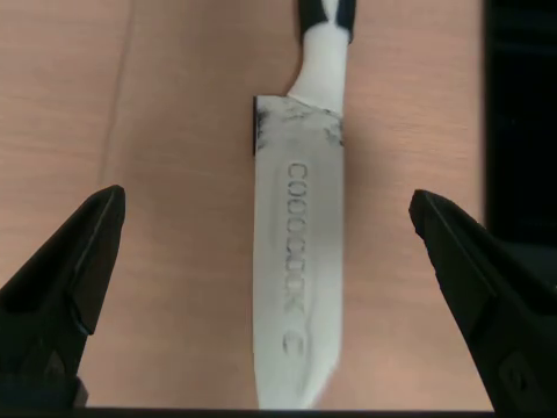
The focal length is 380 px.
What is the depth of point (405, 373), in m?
0.187
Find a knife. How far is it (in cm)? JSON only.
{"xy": [297, 247], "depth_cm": 18.7}
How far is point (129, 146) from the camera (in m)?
0.214
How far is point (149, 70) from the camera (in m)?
0.226
